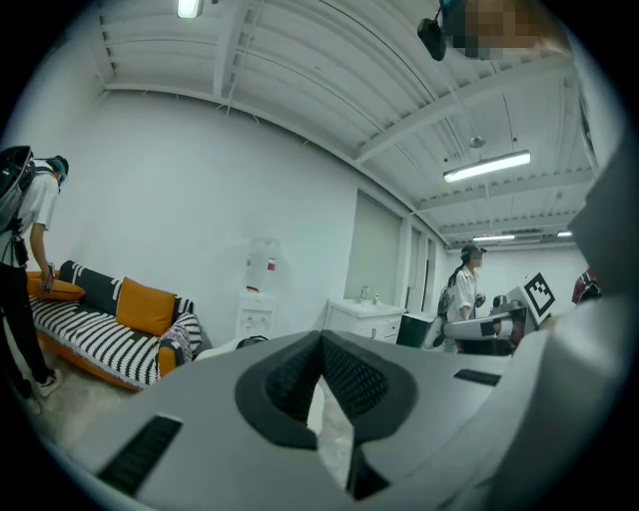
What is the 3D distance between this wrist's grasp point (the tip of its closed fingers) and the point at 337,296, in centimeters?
184.1

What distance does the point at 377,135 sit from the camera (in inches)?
60.30

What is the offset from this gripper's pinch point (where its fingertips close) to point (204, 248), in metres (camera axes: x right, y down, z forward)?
(-1.014, -0.097, 1.044)

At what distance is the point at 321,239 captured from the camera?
1775 mm

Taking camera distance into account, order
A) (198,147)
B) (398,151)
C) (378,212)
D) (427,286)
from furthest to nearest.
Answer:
(427,286) → (378,212) → (398,151) → (198,147)

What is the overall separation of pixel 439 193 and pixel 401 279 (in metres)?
1.871

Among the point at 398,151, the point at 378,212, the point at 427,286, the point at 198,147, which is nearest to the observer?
the point at 198,147

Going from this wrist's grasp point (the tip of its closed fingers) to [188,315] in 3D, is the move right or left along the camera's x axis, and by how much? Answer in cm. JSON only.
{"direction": "left", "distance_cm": 104.0}

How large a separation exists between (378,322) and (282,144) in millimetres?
2396

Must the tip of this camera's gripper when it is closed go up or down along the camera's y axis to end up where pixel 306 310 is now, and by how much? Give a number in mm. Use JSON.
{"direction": "down", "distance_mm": 601}

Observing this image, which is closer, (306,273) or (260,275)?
(260,275)

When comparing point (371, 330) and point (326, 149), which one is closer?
point (371, 330)

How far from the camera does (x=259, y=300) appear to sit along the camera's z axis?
108.6cm

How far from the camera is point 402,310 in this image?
6.071 feet

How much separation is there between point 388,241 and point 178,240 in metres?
3.139

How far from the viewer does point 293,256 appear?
157.9cm

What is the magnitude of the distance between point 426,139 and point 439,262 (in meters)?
4.004

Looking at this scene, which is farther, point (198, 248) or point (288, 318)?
point (288, 318)

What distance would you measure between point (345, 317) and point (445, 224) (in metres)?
4.110

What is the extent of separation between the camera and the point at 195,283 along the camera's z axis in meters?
1.096

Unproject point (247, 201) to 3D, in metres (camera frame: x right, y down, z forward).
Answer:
(-0.690, -0.511, 1.358)

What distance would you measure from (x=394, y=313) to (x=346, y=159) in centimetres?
216.5

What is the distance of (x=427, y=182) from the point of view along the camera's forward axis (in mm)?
2114

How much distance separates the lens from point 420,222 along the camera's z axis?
10.763 ft

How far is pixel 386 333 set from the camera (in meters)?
1.649

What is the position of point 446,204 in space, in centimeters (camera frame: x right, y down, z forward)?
(247.3, -93.5, 227.3)

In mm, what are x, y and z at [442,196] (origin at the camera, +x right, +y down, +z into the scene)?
(2439, -1108, 2319)
